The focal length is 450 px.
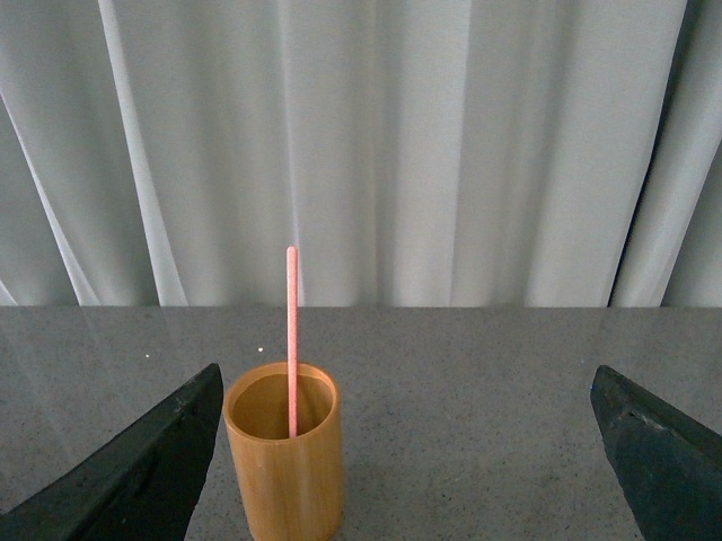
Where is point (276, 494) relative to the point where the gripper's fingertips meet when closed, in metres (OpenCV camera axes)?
(-0.066, 0.126, 0.204)

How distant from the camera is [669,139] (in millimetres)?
534

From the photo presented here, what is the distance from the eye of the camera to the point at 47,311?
64.5 cm

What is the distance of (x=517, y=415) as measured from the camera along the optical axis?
46.6cm

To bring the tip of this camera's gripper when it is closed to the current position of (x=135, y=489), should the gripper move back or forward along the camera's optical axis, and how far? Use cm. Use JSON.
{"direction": "back", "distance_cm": 3.1}

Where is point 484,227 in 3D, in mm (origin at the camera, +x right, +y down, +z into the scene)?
(161, -64, 587)

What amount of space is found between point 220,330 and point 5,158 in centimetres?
34.9

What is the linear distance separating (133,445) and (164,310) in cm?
62.2

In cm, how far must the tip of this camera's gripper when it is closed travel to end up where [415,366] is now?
44.5

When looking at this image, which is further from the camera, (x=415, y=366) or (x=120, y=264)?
(x=120, y=264)

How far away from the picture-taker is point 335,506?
0.347 m

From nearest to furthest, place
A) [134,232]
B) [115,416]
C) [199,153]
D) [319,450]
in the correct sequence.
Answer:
[319,450], [115,416], [199,153], [134,232]

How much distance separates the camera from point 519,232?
24.03 inches

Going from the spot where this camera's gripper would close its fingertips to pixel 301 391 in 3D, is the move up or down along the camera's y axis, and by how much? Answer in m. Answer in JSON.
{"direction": "down", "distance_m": 0.068}

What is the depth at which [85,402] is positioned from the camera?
49.0 cm

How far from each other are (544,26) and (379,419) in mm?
456

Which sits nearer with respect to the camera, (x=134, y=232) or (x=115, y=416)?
(x=115, y=416)

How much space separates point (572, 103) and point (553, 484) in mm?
410

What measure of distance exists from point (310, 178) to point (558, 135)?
30.3cm

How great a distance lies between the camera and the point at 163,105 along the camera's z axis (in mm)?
503

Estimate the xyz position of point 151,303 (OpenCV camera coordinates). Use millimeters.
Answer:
(-317, 42, 674)

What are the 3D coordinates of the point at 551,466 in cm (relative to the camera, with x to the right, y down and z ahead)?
(17.5, 17.6, 41.2)

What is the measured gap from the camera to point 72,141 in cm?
54.0

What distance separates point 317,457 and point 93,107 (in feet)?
1.659

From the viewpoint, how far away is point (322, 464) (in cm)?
30.7

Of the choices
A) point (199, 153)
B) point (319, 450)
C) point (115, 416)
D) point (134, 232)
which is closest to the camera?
point (319, 450)

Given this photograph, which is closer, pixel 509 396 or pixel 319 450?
pixel 319 450
